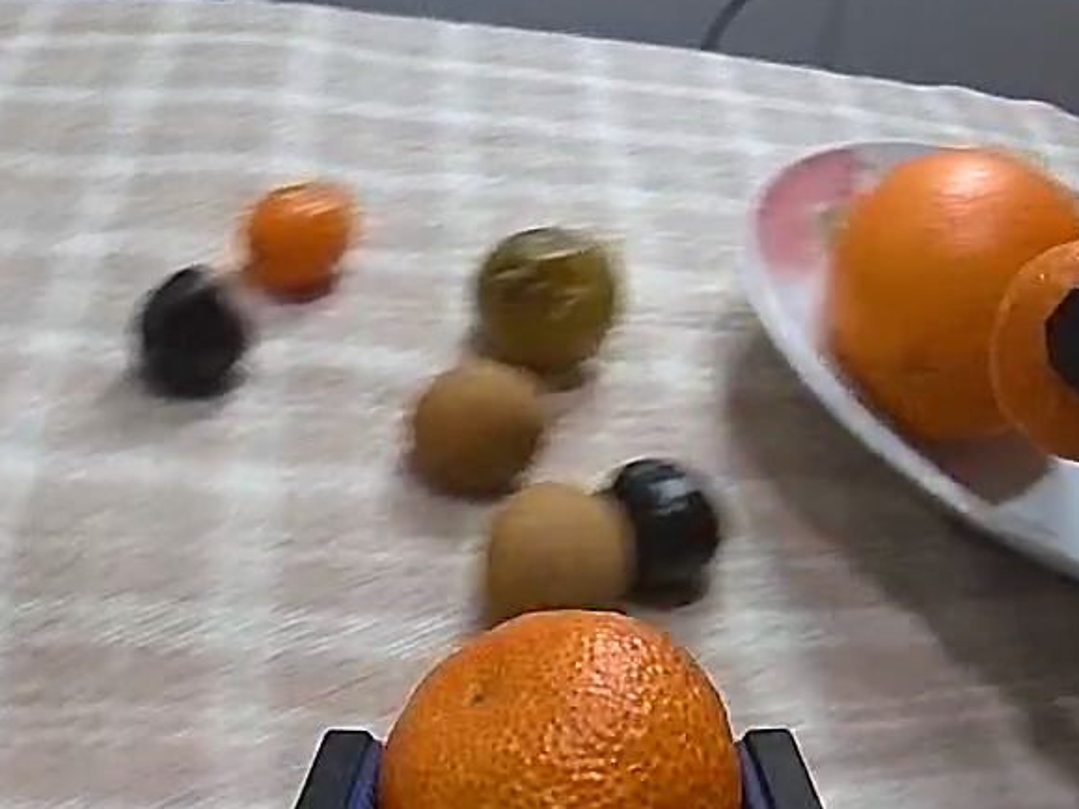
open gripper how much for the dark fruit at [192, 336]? Approx. 1 in
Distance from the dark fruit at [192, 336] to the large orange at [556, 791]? Approx. 6 in
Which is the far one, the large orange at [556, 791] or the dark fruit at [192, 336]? The dark fruit
